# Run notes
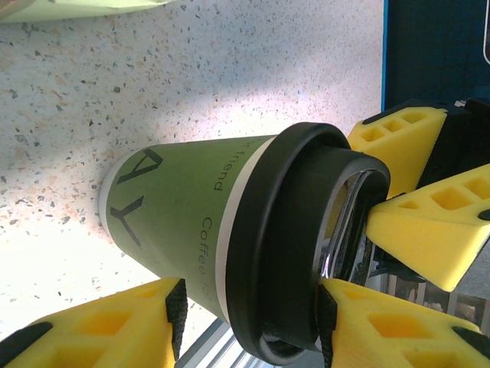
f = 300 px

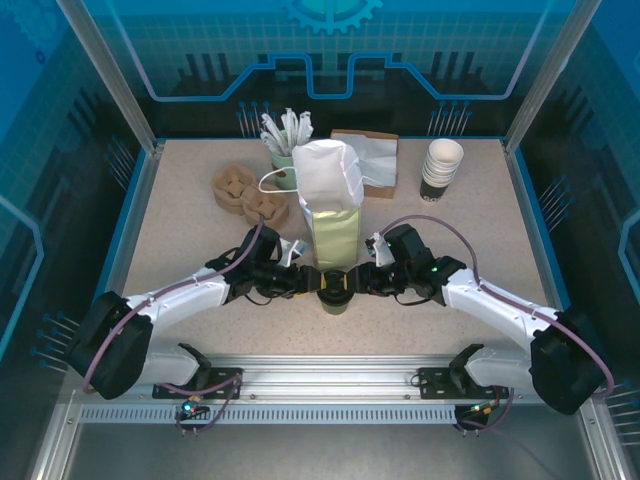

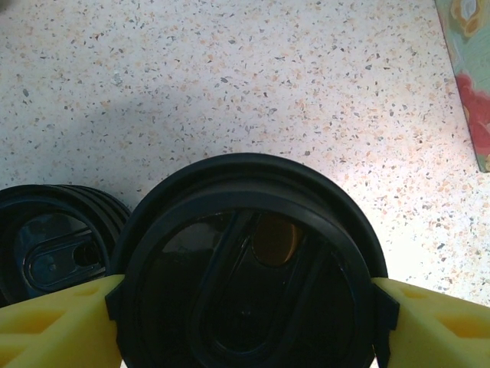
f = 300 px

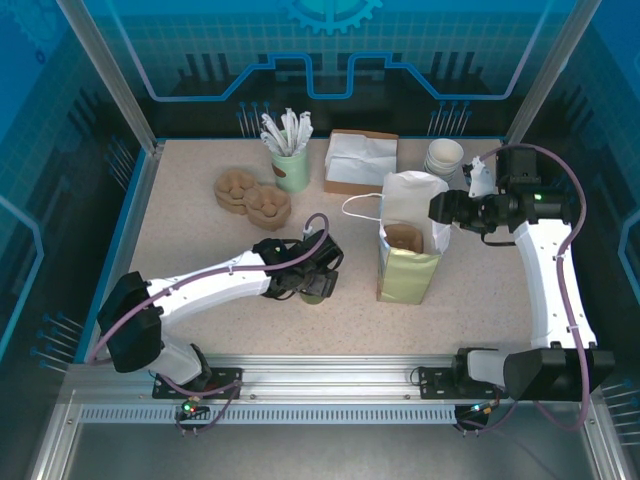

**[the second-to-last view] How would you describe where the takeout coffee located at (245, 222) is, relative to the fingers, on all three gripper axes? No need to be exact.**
Left 1 millimetre, up 27 millimetres, back 0 millimetres.

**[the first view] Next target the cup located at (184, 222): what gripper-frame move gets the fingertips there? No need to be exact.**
Left 23 millimetres, up 14 millimetres, forward 18 millimetres.

